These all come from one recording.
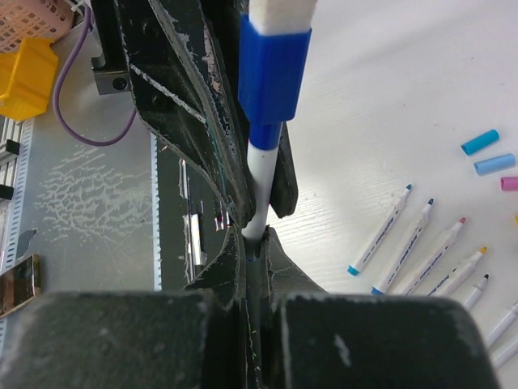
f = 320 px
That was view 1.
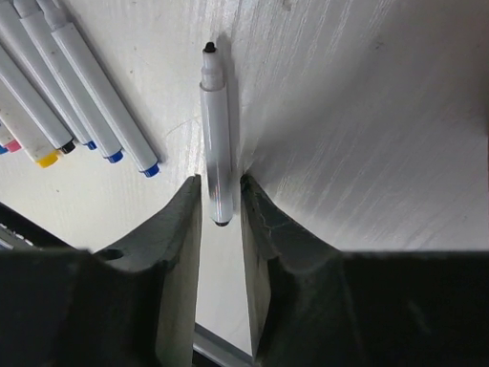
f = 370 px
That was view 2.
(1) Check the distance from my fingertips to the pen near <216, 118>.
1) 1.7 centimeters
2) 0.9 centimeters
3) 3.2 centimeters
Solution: 3
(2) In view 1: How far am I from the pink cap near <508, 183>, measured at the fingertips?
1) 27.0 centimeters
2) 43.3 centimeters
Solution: 1
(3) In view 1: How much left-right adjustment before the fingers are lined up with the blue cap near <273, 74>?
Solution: Right by 0.5 centimeters.
